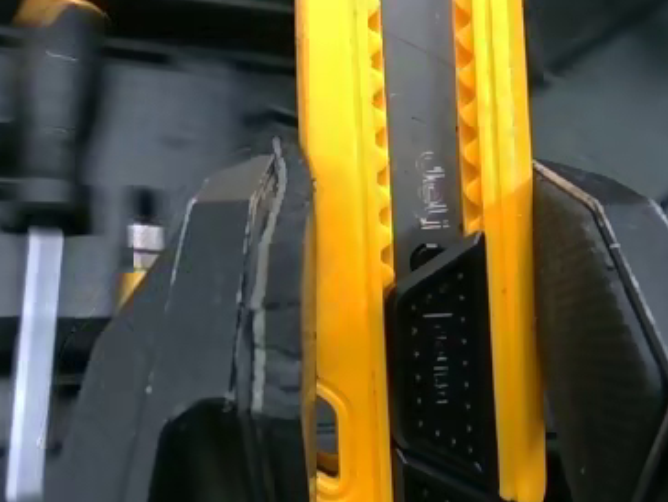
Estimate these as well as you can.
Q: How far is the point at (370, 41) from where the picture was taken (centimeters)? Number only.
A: 9.5
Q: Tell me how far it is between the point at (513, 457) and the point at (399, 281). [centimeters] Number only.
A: 2.6
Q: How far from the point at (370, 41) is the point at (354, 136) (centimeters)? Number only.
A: 1.4
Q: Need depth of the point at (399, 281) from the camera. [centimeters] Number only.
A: 9.3
